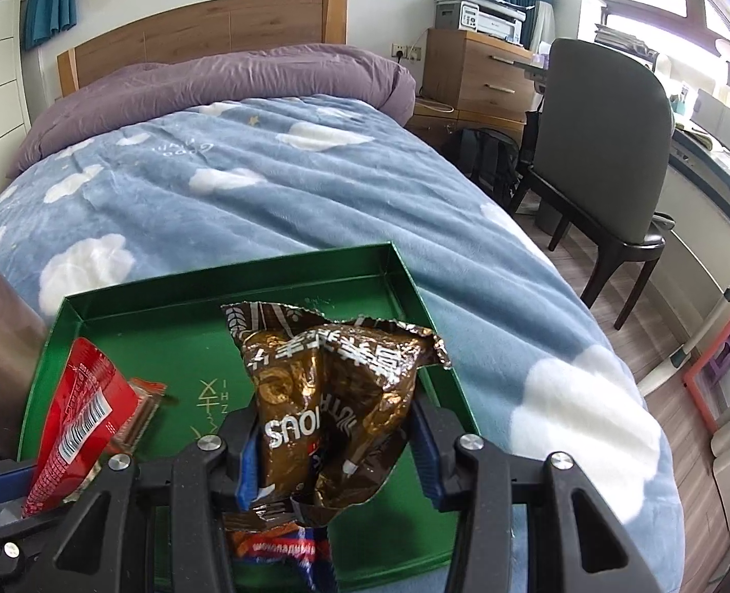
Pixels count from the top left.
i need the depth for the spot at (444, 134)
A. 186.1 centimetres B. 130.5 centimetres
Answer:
B
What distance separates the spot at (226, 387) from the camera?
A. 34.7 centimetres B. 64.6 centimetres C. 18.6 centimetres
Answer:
C
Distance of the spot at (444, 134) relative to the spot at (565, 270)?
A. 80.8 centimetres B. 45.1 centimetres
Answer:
A
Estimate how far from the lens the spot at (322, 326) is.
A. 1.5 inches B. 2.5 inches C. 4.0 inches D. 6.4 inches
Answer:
C
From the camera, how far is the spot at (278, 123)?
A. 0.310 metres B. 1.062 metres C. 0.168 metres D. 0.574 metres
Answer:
D
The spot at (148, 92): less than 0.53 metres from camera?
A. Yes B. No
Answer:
B
